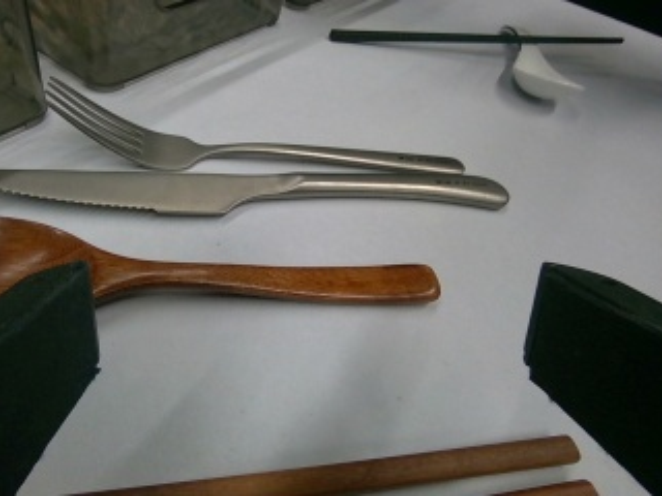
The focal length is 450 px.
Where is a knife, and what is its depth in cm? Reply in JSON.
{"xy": [178, 193], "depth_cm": 17.2}
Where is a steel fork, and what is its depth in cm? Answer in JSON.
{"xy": [166, 151], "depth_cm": 18.9}
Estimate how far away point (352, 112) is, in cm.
24.3
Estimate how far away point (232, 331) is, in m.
0.142
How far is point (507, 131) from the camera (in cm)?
26.3
